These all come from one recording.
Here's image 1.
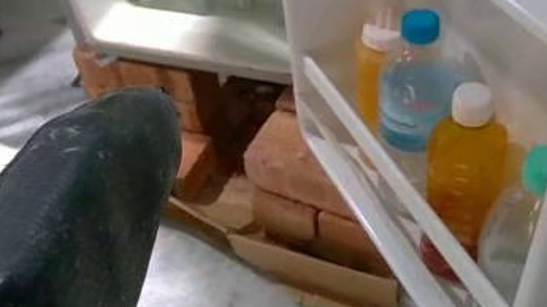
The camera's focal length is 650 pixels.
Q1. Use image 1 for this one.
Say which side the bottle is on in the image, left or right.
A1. right

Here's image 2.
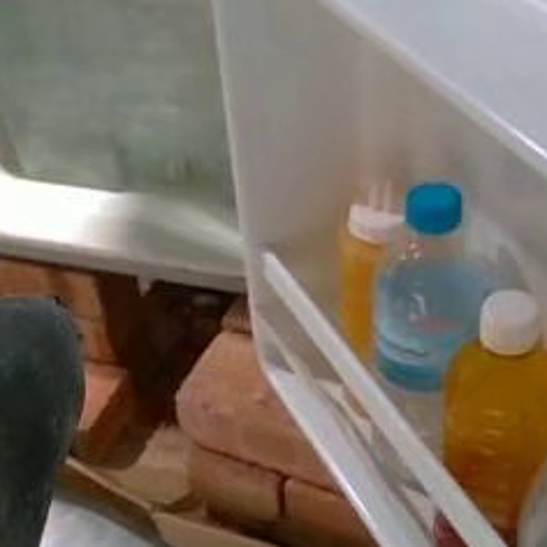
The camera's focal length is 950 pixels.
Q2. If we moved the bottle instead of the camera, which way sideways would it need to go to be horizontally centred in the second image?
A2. left

